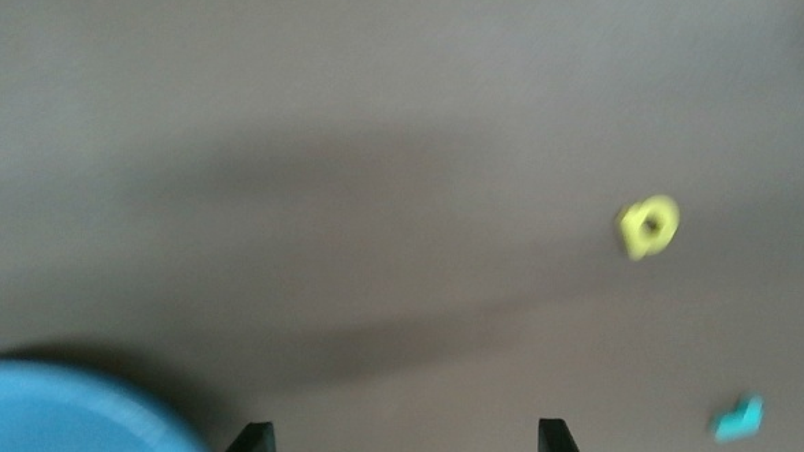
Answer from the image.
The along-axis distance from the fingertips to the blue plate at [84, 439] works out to 10.9 centimeters.
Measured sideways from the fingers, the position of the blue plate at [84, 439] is 17.9 centimeters left.
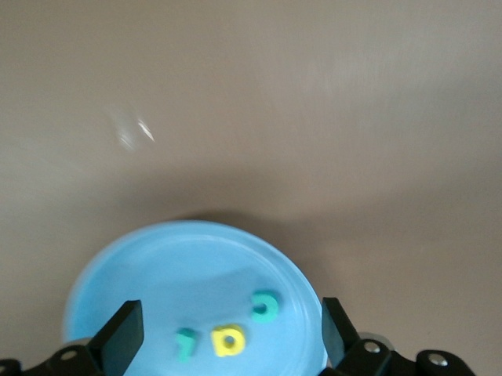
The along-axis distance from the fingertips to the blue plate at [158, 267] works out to 7.3 centimeters.
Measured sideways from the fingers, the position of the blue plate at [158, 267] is 6.5 centimeters left.
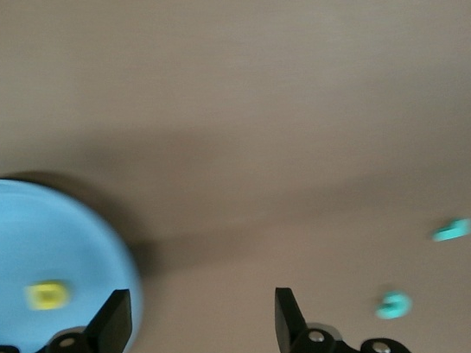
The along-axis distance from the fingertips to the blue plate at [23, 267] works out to 11.6 centimeters.
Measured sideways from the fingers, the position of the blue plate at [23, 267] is 16.1 centimeters left.
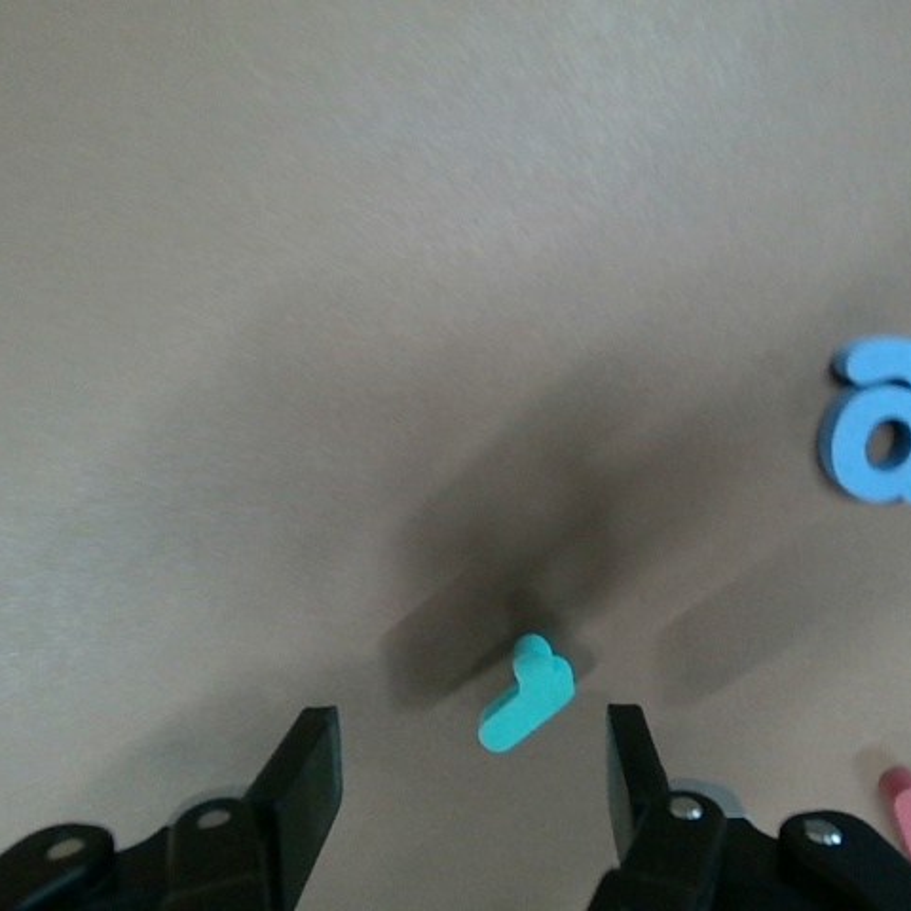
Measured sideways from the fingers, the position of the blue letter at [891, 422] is 8.9 centimeters right.
